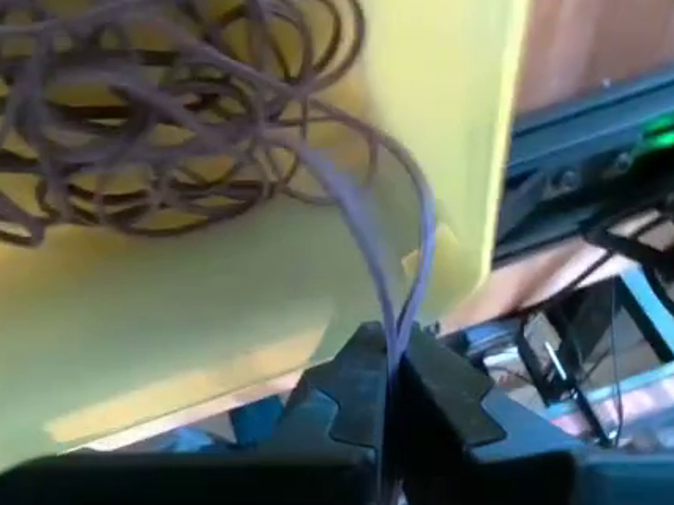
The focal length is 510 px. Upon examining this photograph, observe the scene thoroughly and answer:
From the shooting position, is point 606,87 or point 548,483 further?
point 606,87

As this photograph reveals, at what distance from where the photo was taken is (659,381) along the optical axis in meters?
1.10

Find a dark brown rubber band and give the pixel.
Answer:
(426, 231)

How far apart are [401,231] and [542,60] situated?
76mm

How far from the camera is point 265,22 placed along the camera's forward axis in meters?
0.12

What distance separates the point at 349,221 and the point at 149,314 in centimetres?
6.5

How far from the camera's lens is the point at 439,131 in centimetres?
11.2

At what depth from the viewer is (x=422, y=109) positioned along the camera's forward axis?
117mm

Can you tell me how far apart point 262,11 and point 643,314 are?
1334 millimetres

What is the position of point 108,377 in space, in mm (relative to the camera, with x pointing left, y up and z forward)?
(65, -36, 147)

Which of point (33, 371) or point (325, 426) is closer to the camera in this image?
point (325, 426)

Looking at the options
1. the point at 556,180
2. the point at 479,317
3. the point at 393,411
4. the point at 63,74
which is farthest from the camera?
the point at 479,317

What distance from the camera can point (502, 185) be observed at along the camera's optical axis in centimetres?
17.9

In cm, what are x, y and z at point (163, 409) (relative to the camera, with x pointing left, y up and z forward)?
(4.7, -4.3, 14.0)

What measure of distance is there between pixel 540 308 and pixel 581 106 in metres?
0.19

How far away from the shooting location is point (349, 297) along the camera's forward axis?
0.14 m

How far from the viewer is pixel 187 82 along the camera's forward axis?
12.3 centimetres

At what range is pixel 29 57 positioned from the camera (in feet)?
0.35
